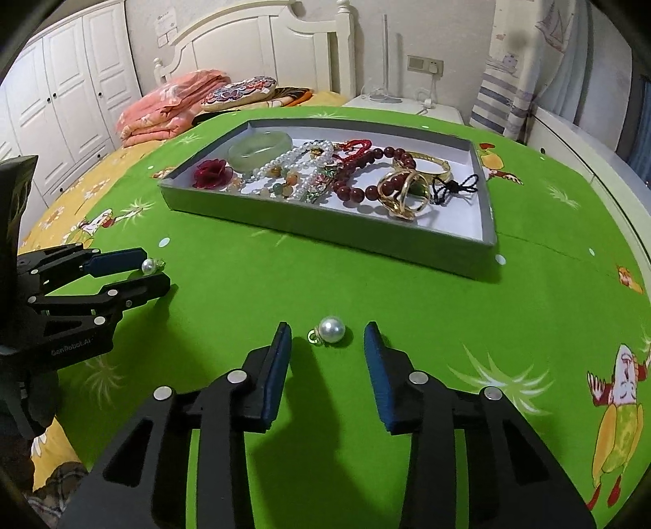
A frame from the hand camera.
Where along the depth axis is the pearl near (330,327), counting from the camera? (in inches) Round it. Roughly 5 in.
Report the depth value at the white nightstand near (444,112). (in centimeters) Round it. Roughly 85 cm.
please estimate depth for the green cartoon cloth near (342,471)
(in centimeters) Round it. Roughly 9 cm.
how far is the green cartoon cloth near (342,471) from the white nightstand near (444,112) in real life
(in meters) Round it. Roughly 1.19 m.
